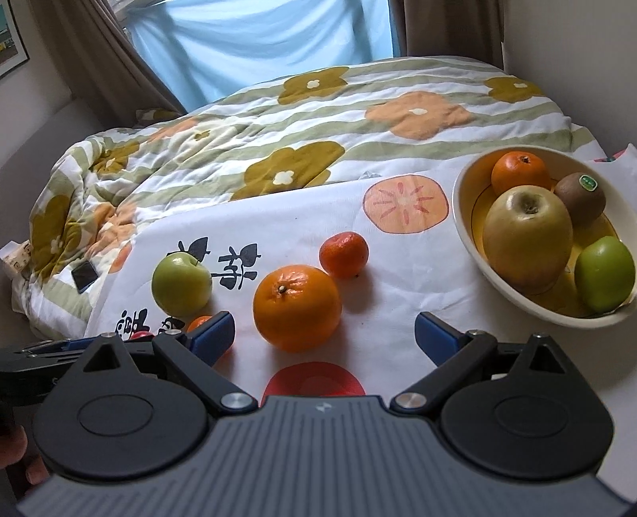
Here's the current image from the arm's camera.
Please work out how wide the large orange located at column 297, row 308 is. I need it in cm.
6.0 cm
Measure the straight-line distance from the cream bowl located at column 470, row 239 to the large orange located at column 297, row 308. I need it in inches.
5.1 in
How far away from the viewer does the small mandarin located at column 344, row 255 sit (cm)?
22.1 cm
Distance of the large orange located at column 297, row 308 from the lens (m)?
0.181 m
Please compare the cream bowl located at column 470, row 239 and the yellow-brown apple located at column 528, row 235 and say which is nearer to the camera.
the yellow-brown apple
